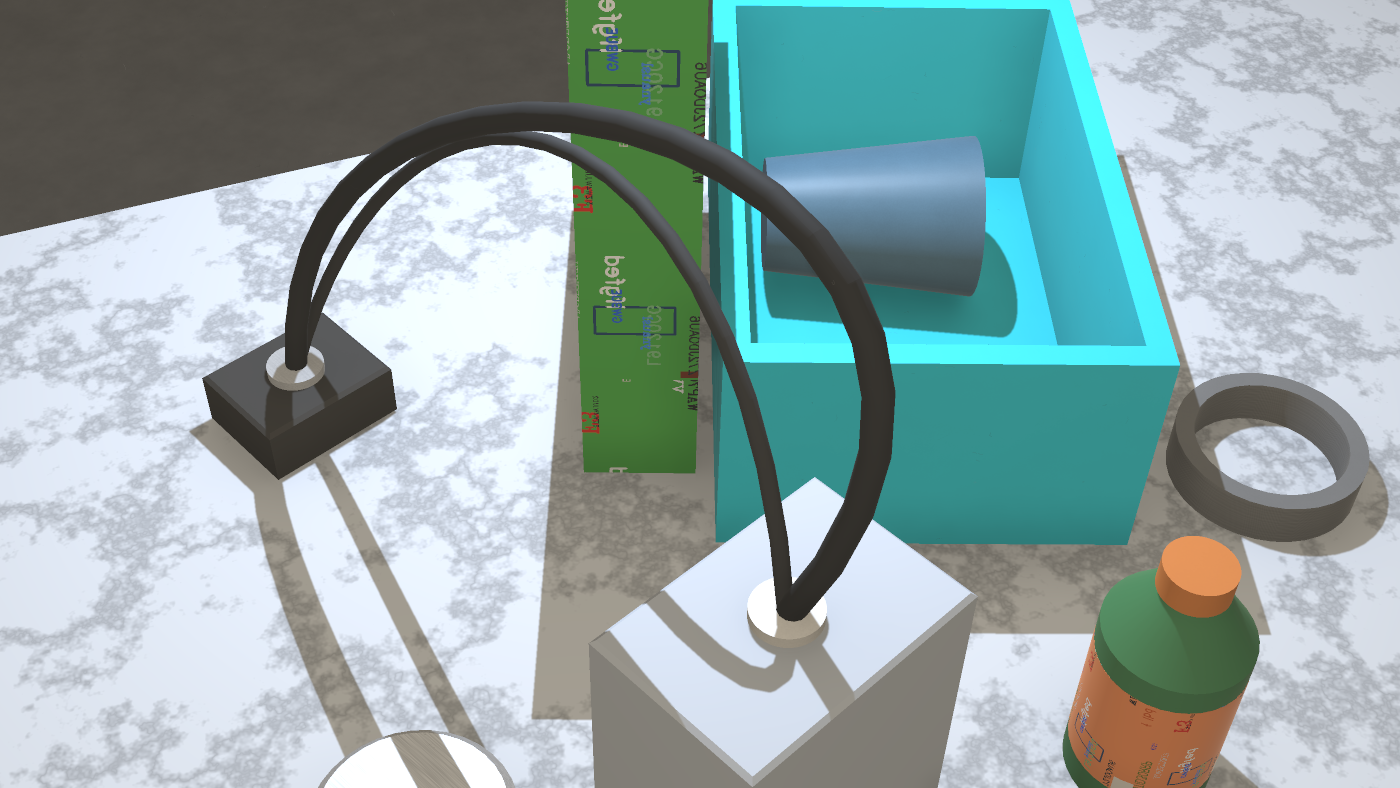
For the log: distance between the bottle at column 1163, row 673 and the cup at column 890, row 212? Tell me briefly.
Straight line: 323 millimeters.
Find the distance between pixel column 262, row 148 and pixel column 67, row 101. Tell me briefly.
Somewhere around 282 millimeters.
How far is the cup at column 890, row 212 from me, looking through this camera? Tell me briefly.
Roughly 905 millimeters.
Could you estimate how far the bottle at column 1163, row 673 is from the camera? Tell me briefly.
Close to 668 millimeters.
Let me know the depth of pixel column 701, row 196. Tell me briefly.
744 millimeters, roughly.
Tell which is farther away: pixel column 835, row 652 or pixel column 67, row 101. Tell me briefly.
Pixel column 67, row 101, by depth.
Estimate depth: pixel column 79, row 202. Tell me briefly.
It's 2069 millimeters away.
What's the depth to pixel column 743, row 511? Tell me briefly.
Its depth is about 819 millimeters.
